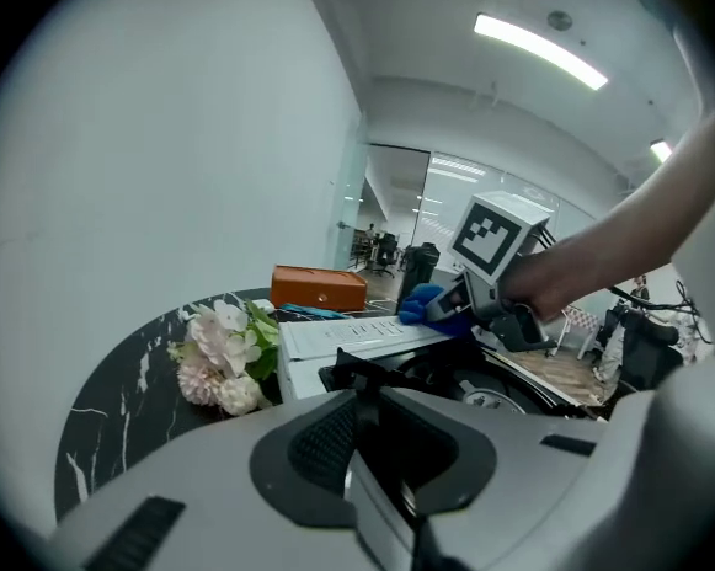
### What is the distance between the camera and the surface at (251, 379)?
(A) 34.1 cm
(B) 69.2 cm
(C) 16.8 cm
(C)

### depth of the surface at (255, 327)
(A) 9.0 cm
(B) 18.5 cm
(B)

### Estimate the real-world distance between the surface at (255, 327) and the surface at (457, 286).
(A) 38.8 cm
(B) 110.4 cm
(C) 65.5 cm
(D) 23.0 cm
(D)

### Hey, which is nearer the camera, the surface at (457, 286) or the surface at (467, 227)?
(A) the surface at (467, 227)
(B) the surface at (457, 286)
(A)

